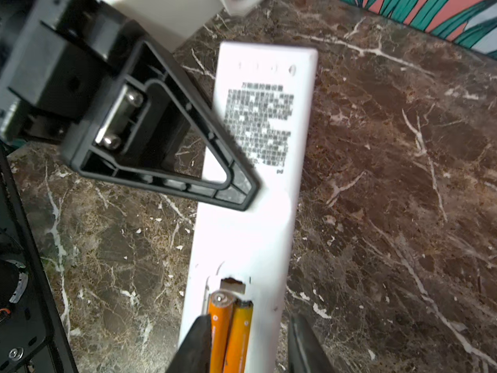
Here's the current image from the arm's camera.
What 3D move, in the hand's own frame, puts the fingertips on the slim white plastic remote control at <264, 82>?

Right 1.0 cm, then up 6.9 cm, then forward 6.7 cm.

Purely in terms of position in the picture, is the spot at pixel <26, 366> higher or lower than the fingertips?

Lower.

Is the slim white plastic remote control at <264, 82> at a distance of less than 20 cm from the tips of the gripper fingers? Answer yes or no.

Yes.

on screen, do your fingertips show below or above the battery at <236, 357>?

Above.

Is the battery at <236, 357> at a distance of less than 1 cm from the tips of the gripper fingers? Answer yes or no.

No.

